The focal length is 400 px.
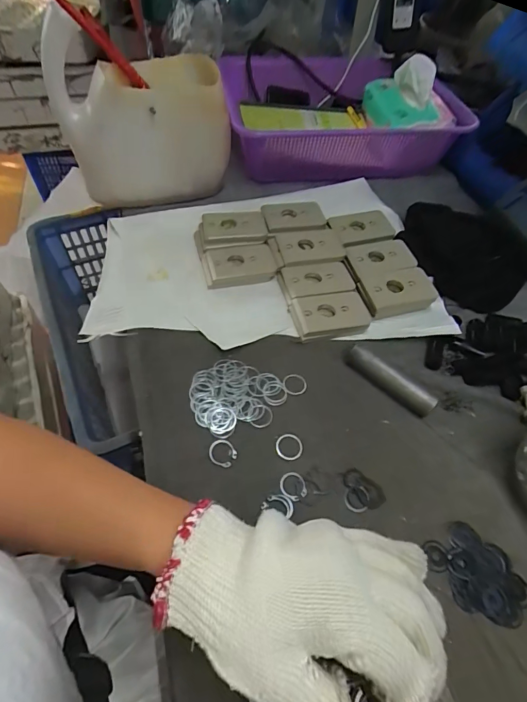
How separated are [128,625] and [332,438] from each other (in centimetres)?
23.2

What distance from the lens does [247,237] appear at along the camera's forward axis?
1.600 feet

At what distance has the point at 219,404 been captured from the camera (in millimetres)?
374

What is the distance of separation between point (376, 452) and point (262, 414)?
0.354 feet

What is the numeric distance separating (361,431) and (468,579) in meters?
0.136

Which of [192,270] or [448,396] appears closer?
[448,396]

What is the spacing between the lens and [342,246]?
48.6 centimetres

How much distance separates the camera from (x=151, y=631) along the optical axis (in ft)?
1.096

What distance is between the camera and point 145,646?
32.5 cm

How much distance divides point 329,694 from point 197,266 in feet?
1.324

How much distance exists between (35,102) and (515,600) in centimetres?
170.2

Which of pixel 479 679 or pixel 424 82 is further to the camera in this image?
pixel 424 82

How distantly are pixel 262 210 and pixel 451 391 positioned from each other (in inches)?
12.42

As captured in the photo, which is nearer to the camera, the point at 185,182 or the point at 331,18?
the point at 185,182

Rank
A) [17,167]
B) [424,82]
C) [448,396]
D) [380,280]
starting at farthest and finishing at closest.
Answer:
[17,167] > [424,82] > [380,280] > [448,396]

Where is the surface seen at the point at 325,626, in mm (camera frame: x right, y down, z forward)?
(29, 129, 187)

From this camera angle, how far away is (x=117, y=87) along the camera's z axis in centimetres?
44.5

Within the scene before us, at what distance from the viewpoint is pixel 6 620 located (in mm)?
168

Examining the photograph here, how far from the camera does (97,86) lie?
46.7 cm

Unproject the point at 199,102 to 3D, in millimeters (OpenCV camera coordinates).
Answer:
(-78, -304, 489)

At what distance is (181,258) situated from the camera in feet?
1.586

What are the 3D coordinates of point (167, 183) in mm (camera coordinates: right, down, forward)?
(-155, -271, 647)

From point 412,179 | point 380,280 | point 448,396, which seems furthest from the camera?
point 412,179
